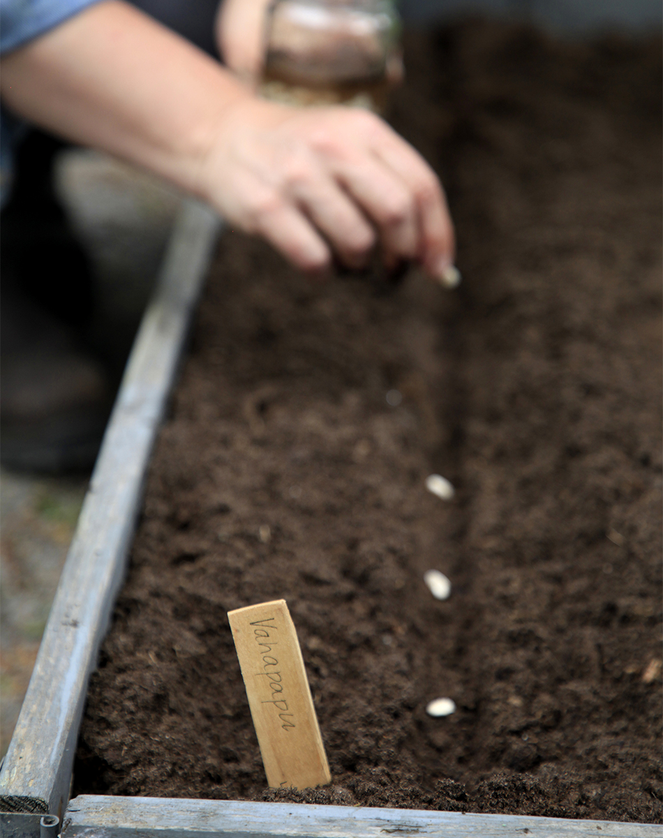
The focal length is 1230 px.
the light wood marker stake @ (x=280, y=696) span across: 2.8 cm.
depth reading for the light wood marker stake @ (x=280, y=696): 56.1 cm.
